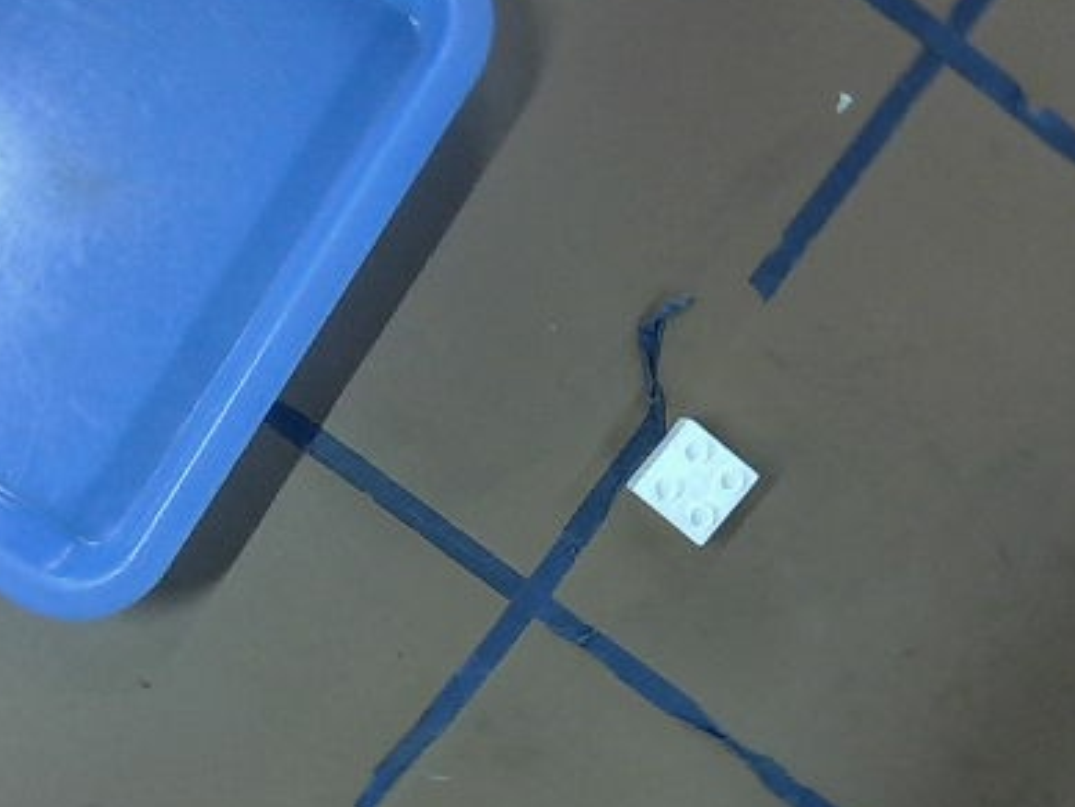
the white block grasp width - 3 cm
